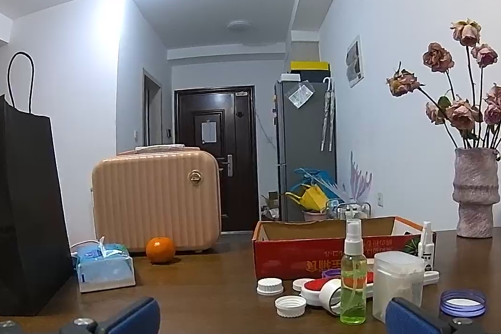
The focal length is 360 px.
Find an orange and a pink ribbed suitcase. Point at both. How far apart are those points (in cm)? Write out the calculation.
Orange: at (161, 248), depth ≈ 71.8 cm
Pink ribbed suitcase: at (153, 192), depth ≈ 77.8 cm
Difference in the image plane ≈ 12.6 cm
Depth difference = 77.8 - 71.8 = 6.0 cm
Total distance = sqrt(difference in the image plane^2 + depth difference^2) = sqrt(12.6^2 + 6.0^2) = 14.0 cm
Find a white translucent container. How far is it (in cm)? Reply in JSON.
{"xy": [398, 272], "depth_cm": 38.3}
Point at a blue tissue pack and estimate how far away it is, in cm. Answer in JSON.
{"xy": [103, 267], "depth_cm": 54.8}
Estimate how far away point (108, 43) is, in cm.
267.3
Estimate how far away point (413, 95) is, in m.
1.62
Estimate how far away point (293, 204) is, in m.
3.41
